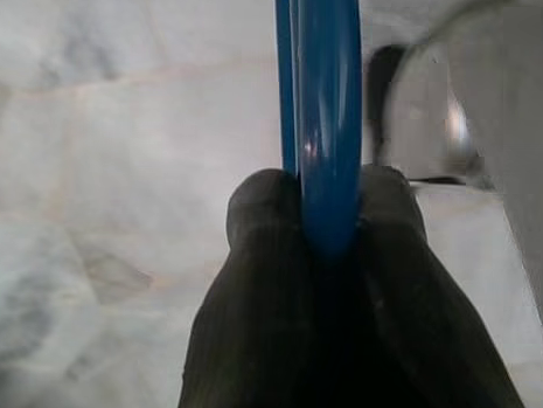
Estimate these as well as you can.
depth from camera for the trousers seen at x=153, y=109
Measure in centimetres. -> No trousers visible
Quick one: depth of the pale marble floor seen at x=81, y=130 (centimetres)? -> About 62.4 cm
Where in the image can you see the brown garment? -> Brown garment not found
